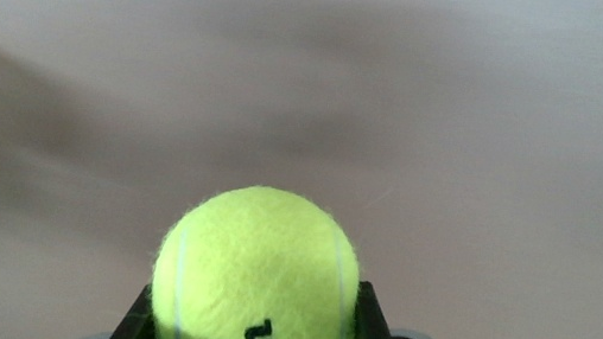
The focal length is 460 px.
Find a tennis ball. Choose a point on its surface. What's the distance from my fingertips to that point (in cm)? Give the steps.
Where the fingertips would meet: pixel (258, 301), depth ≈ 16.4 cm
Tennis ball: pixel (255, 281), depth ≈ 12.5 cm
Ahead = object depth - fingertip depth = 12.5 - 16.4 = -3.9 cm
Right of the fingertips ≈ 0.2 cm
Down from the fingertips ≈ -2.0 cm
Distance = sqrt(ahead^2 + right^2 + down^2) = sqrt((-3.9)^2 + 0.2^2 + (-2.0)^2) = 4.4 cm
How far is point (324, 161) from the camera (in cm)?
36.7
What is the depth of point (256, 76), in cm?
36.5
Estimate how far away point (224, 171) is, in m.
0.397
